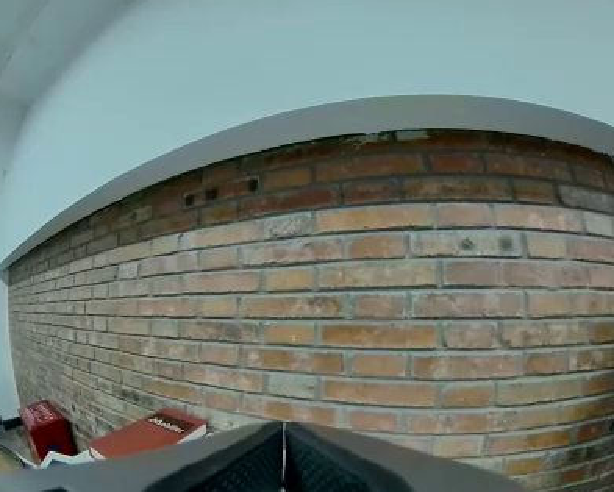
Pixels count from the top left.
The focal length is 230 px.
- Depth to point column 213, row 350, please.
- 48.8 centimetres
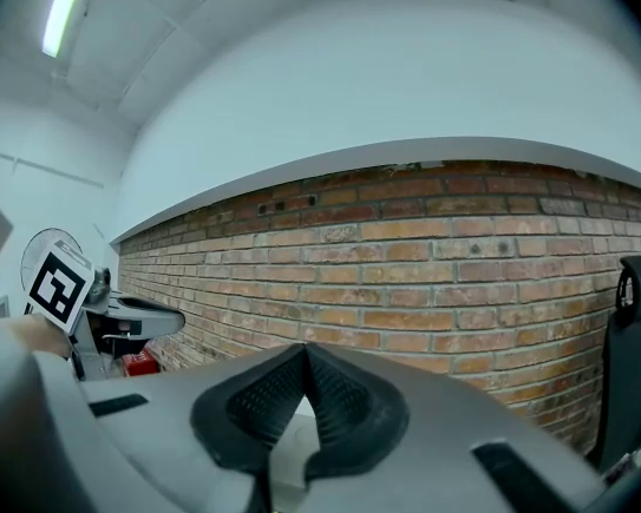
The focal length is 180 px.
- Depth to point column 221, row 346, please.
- 60.7 centimetres
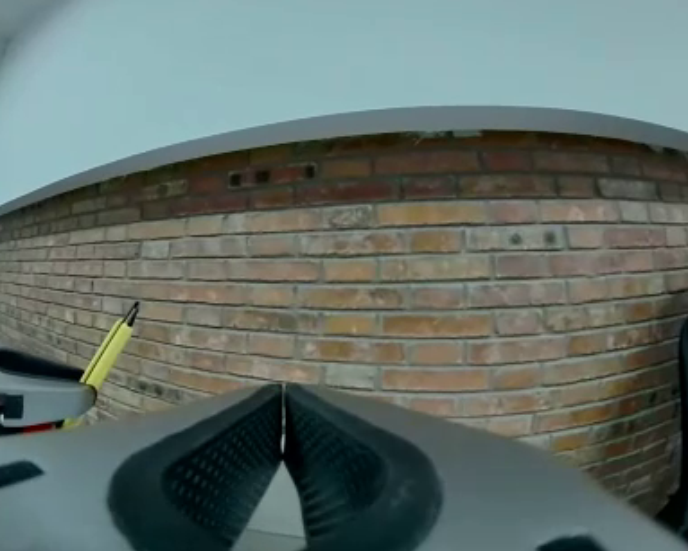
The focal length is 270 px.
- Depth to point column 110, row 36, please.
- 47.0 centimetres
